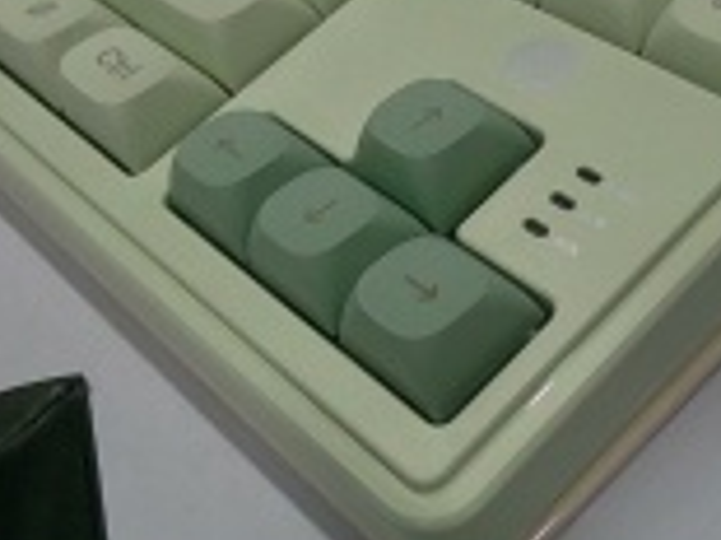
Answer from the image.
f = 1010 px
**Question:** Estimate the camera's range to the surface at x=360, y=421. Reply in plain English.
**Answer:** I'd estimate 0.115 m.

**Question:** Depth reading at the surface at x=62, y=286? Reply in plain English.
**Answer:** About 0.171 m.

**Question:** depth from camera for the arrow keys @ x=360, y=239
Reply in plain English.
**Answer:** The depth is 0.121 m.

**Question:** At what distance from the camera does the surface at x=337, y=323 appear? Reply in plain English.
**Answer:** The camera is 0.121 m from the surface at x=337, y=323.

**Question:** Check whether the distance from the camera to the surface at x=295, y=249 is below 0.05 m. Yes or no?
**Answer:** no

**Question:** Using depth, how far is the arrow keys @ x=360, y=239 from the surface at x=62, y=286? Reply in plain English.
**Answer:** About 0.069 m.

